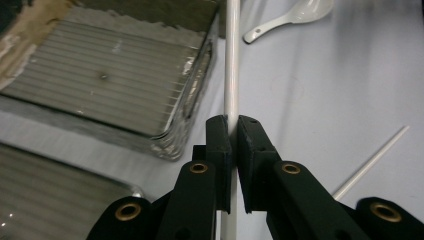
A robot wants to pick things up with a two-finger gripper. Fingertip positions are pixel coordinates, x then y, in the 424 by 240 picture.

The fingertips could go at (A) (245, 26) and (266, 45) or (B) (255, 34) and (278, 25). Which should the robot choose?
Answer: A

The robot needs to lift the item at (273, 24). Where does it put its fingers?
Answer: [[260, 22], [276, 38]]

